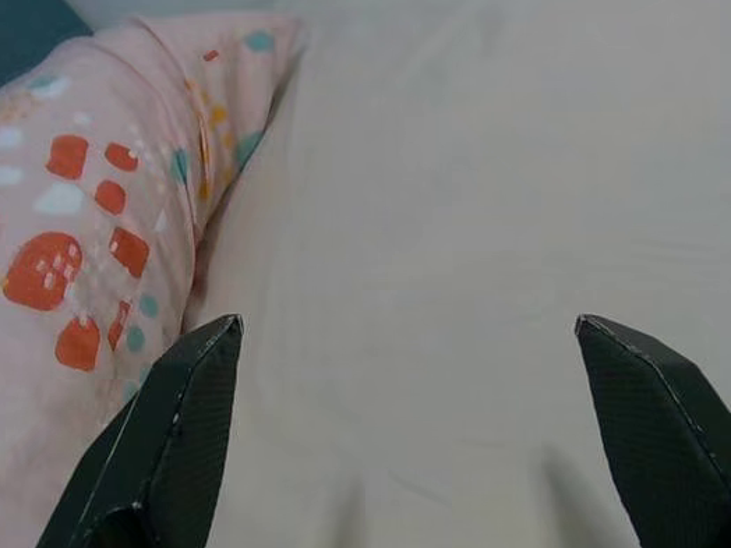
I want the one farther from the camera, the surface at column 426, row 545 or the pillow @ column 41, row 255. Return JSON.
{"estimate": "pillow @ column 41, row 255"}
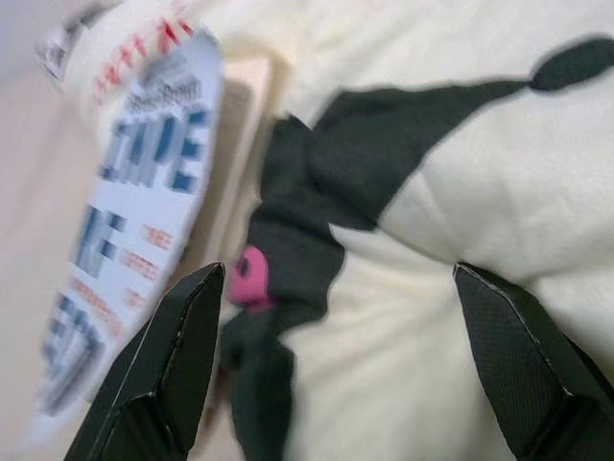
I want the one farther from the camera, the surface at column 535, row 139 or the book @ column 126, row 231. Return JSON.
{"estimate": "book @ column 126, row 231"}
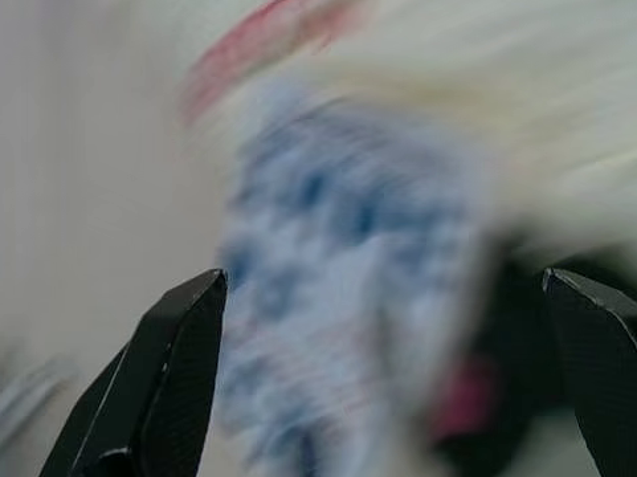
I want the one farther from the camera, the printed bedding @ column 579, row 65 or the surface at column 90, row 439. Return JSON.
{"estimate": "printed bedding @ column 579, row 65"}
